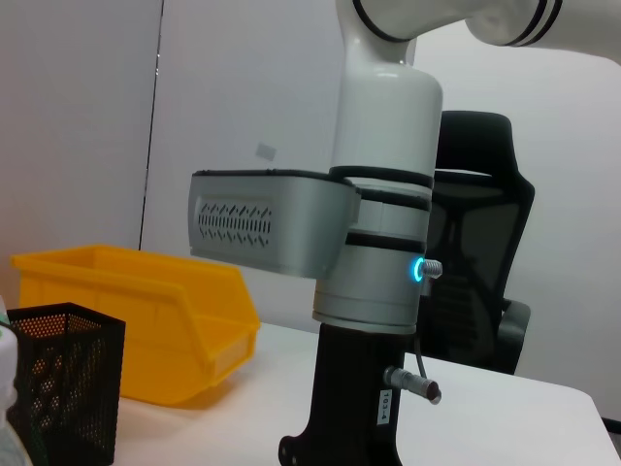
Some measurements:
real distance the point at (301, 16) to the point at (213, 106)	190 millimetres.
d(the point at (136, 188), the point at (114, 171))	84 millimetres.
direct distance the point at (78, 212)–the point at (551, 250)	2253 millimetres.
